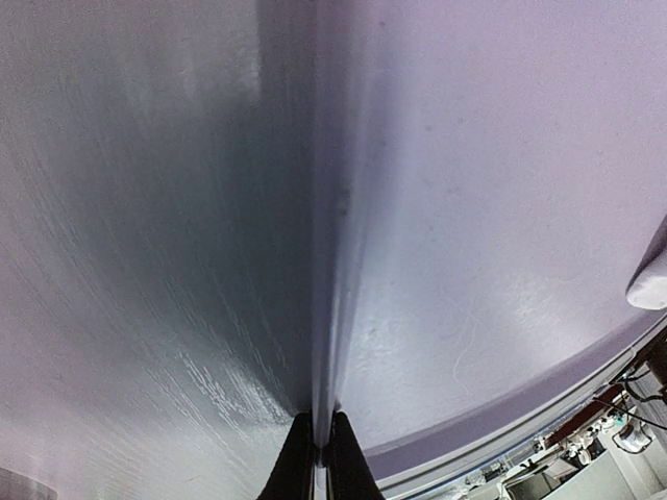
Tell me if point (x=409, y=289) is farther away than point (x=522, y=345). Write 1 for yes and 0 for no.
0

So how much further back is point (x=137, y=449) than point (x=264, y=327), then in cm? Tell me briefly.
Roughly 2.1 centimetres farther from the camera.

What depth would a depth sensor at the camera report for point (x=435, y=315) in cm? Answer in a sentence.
That's 7.5 centimetres.

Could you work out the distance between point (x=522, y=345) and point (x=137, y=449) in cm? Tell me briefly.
roughly 13.0 centimetres

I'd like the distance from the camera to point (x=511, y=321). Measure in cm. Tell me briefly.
9.2 centimetres from the camera.

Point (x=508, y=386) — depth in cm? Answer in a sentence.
Its depth is about 14.2 centimetres.

